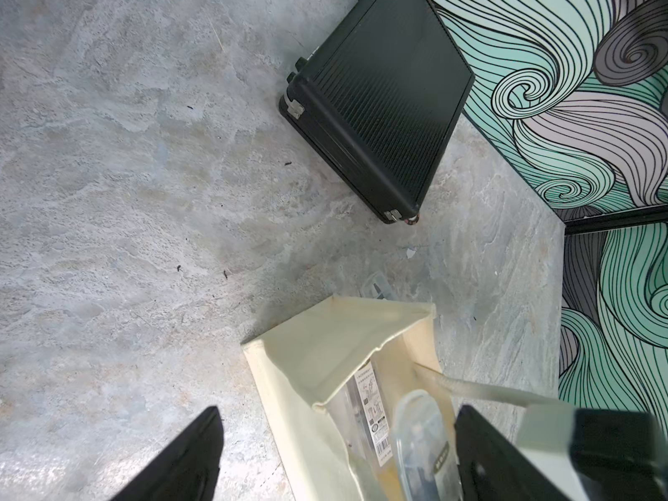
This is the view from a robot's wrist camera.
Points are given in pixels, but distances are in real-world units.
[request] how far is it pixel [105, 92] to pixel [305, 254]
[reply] around 23.5 cm
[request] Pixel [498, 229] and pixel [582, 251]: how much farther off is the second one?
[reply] around 19.6 cm
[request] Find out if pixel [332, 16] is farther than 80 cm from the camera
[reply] nope
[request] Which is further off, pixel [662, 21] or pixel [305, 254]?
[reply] pixel [662, 21]
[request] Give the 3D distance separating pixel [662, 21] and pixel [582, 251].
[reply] around 55.4 cm
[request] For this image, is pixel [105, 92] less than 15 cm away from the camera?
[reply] nope
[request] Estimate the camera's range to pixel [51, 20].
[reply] around 24.5 cm
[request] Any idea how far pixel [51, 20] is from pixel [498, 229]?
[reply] around 70.3 cm
